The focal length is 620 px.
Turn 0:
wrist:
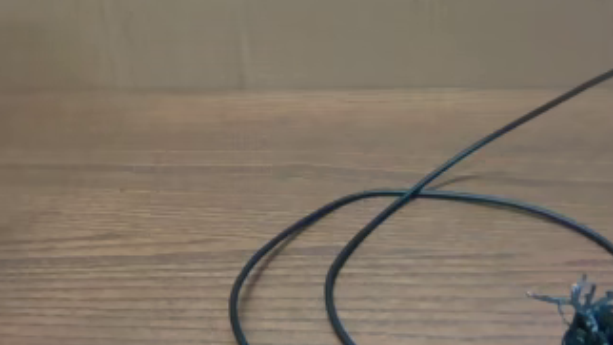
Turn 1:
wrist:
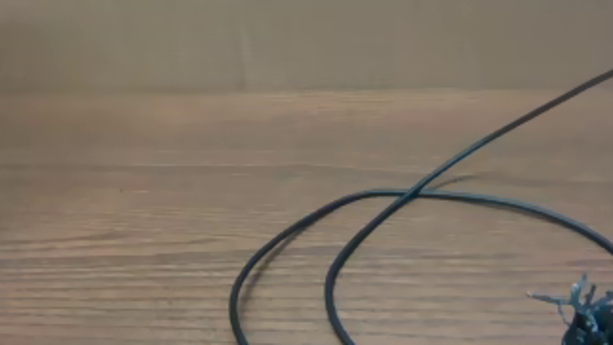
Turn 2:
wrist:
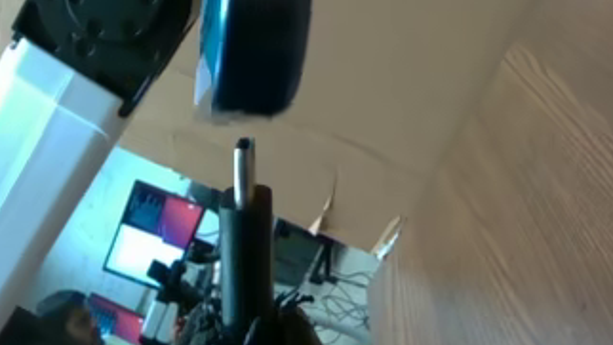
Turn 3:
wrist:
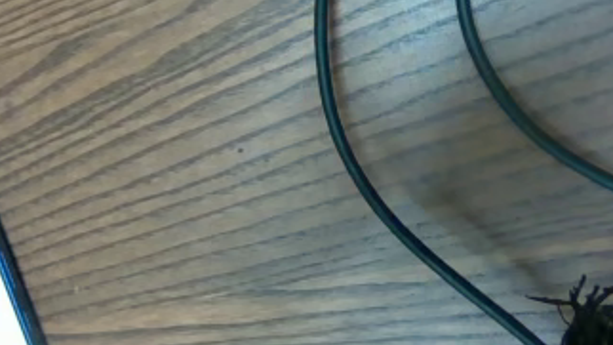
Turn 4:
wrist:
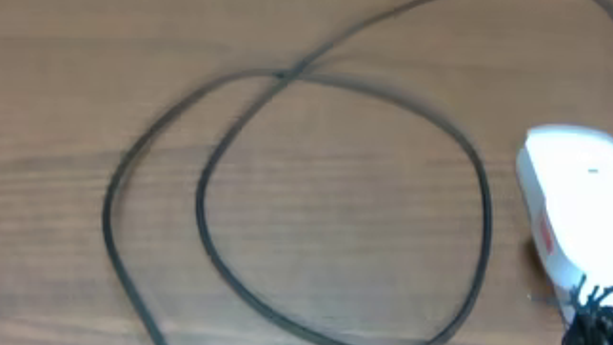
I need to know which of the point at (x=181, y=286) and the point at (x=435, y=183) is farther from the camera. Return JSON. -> {"value": "point at (x=435, y=183)"}
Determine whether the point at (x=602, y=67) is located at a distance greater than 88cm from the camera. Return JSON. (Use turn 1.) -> {"value": false}
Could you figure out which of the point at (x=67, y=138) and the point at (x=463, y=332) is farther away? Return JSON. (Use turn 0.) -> {"value": "point at (x=67, y=138)"}
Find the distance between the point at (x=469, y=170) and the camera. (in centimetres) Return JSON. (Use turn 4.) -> {"value_cm": 40.4}
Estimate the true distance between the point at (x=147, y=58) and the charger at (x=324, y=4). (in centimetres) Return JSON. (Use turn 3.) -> {"value_cm": 7.8}
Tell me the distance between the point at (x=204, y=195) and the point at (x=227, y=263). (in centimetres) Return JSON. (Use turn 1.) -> {"value_cm": 8.7}
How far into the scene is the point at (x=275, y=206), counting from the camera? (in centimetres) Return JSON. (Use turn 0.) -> {"value_cm": 46.3}
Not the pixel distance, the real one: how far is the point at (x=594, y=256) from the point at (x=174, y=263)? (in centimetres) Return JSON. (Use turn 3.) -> {"value_cm": 15.9}
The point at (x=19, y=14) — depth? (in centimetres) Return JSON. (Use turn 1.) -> {"value_cm": 65.0}
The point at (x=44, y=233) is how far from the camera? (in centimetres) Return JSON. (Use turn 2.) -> {"value_cm": 27.0}
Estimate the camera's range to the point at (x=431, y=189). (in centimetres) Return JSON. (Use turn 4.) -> {"value_cm": 39.3}
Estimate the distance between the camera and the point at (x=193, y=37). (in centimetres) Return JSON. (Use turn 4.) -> {"value_cm": 45.6}
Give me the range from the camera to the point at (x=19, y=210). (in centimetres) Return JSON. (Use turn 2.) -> {"value_cm": 26.1}
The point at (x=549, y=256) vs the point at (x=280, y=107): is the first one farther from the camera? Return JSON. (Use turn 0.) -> {"value": false}
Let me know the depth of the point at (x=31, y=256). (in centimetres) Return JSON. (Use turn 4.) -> {"value_cm": 34.4}
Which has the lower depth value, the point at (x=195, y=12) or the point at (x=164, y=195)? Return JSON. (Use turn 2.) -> {"value": "point at (x=195, y=12)"}
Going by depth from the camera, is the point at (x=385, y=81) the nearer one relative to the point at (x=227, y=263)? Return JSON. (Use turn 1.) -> {"value": false}
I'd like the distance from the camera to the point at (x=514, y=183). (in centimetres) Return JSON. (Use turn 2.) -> {"value_cm": 65.0}
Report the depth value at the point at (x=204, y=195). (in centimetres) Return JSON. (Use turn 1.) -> {"value_cm": 48.2}
